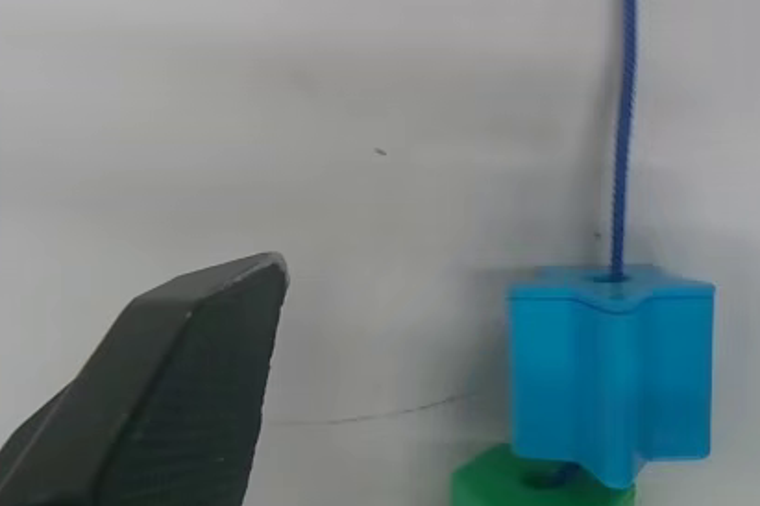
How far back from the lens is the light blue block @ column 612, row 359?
approximately 0.107 m

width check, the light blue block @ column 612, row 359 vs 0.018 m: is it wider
yes

